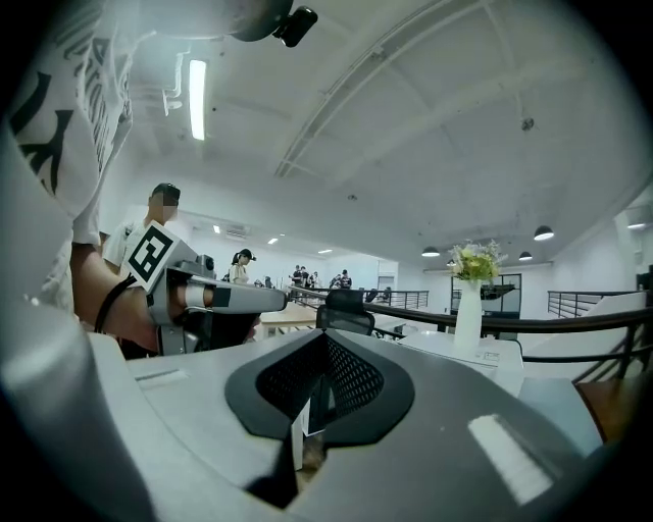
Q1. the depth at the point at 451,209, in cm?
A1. Depth: 337.6 centimeters.

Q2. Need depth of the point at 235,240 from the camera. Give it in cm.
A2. Looks like 475.2 centimeters.

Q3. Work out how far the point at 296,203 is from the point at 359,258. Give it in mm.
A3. I get 2751 millimeters.

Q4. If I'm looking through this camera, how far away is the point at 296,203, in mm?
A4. It's about 3297 millimeters away.

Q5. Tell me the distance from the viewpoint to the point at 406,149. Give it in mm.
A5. It's roughly 2215 millimeters from the lens.

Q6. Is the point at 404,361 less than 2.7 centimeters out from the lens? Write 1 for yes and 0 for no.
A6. 0

